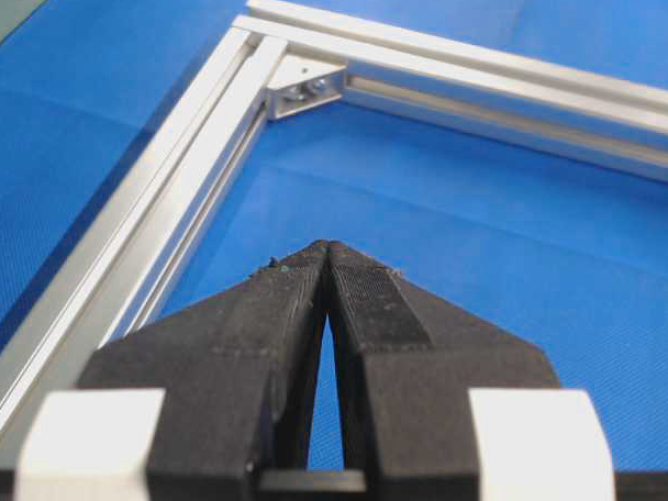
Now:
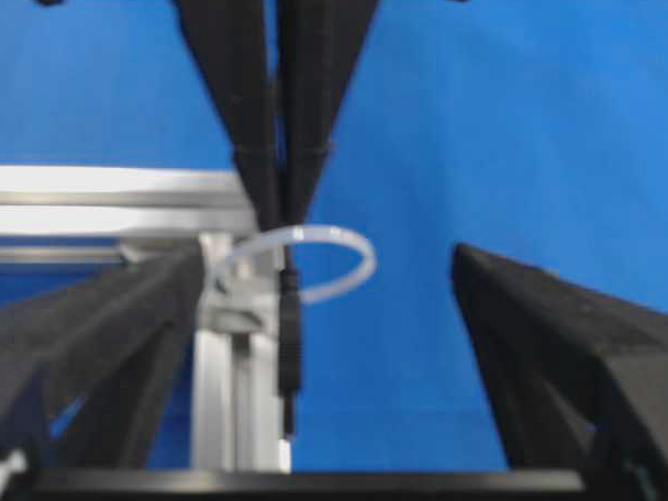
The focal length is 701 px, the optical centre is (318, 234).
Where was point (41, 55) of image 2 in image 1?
[590, 21]
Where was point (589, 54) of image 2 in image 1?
out of view
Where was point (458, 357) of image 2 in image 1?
out of view
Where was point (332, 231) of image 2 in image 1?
out of view
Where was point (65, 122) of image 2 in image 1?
[618, 71]
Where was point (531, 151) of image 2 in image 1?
out of view
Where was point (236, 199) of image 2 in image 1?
out of view
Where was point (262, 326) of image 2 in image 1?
out of view
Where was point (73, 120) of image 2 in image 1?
[624, 70]
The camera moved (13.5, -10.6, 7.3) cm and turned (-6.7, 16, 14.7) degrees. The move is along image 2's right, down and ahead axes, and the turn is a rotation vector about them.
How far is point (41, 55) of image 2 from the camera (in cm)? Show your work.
Match in image 1: (590, 21)
Lens distortion: small
With the camera's turn undone = (590, 21) rotated by (6.7, -16, -14.7) degrees = (320, -95)
Shift in x = 320 - 41 = 279 px
Pixels from centre = 320 - 318 = 2 px
Depth = (focal length * move right - pixels from centre * move ahead) / shift = (701 * 13.5 - 2 * 7.3) / 279 = (9463.5 - 14.6) / 279 = 9448.9 / 279 = 33.9 cm
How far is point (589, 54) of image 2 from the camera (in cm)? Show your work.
Match in image 1: out of view, so can't triangulate
Depth by eye: about 39.0 cm
